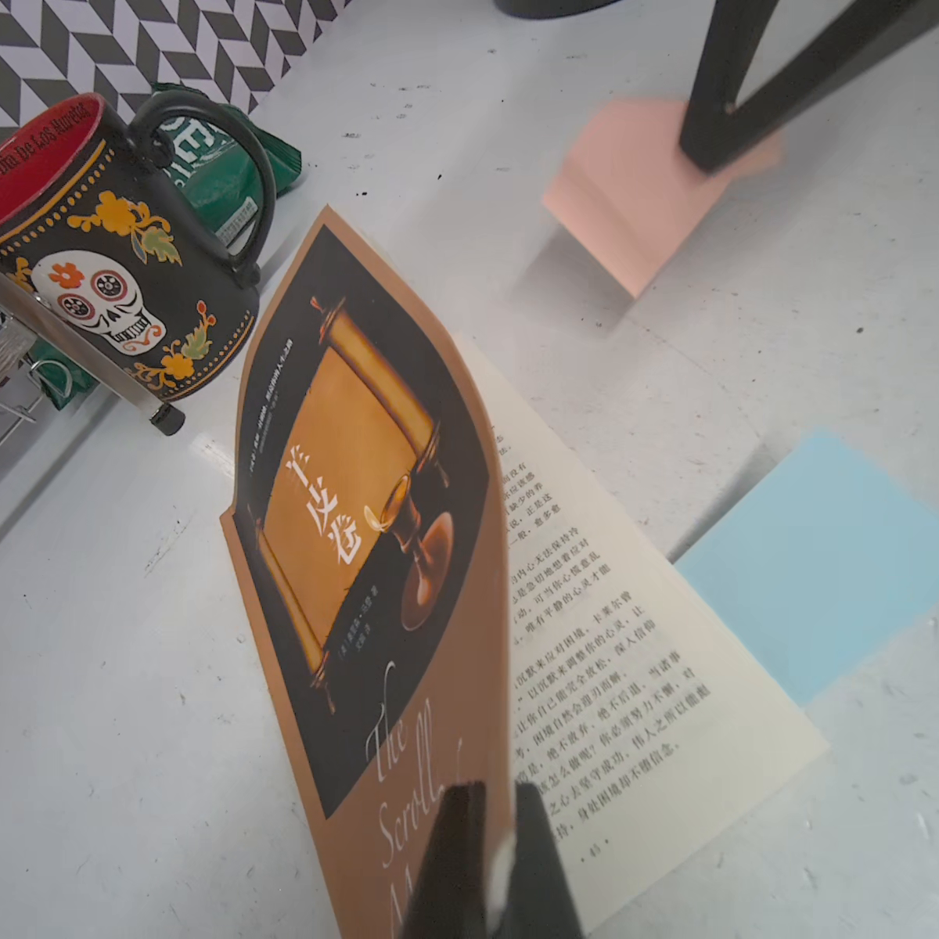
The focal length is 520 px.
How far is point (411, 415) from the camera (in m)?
0.152
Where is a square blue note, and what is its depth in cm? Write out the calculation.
Position in the image: (824, 560)
Edge pixels: (731, 629), (896, 483)
Apparent size = √((896 − 731)² + (629 − 483)²) = 220 px
True size ≈ 6.8 cm
Distance from the camera = focal length × true size ÷ apparent size = 520 × 6.8 ÷ 220 = 16.1 cm
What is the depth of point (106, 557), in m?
0.296
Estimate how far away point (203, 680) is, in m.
0.237
